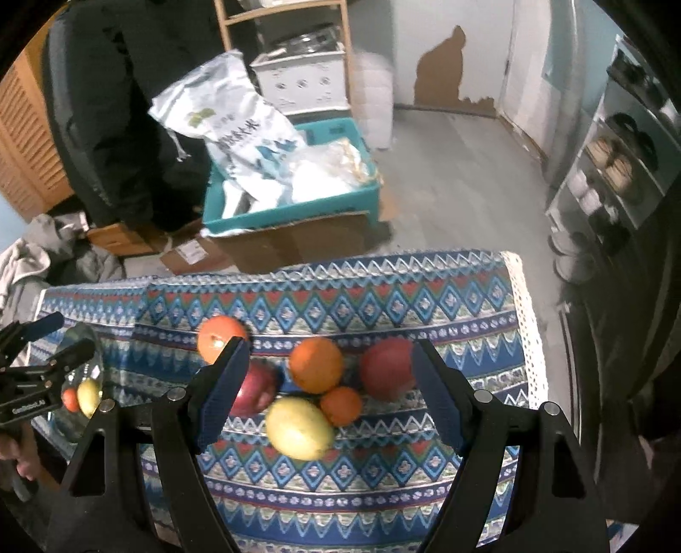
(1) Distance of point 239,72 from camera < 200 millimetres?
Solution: No
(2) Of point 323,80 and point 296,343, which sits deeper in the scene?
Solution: Point 323,80
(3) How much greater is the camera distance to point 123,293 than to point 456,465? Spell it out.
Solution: One hundred fifty-nine millimetres
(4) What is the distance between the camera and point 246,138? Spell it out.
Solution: Four hundred seventy millimetres
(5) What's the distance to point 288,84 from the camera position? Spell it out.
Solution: Five hundred seven millimetres
